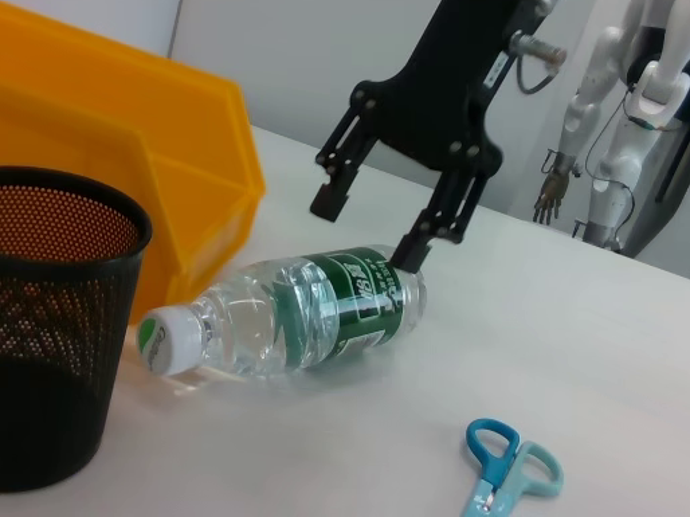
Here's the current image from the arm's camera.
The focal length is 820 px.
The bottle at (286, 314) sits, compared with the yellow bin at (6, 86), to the right in the photo.
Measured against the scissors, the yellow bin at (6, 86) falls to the left in the image.
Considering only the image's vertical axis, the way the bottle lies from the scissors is up.
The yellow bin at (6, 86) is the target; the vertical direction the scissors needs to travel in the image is up.
